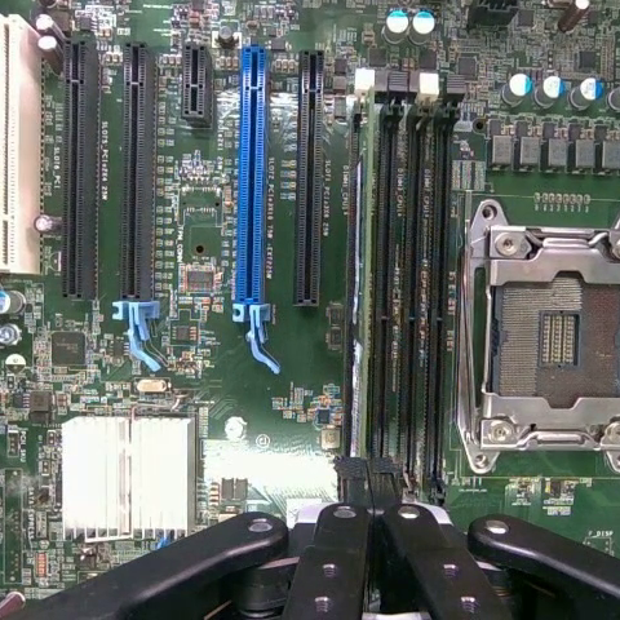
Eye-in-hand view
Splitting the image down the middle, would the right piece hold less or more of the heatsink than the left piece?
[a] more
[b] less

b

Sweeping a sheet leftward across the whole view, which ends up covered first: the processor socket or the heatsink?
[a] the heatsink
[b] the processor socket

b

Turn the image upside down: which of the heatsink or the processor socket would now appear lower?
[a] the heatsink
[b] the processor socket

b

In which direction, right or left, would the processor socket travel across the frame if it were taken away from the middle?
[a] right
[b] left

a

